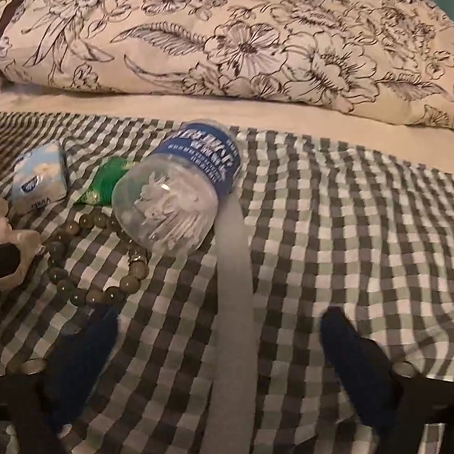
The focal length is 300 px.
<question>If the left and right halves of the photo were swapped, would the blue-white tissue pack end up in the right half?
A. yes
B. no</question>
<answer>A.</answer>
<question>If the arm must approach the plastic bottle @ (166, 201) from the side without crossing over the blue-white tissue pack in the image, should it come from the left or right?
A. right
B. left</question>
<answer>A.</answer>
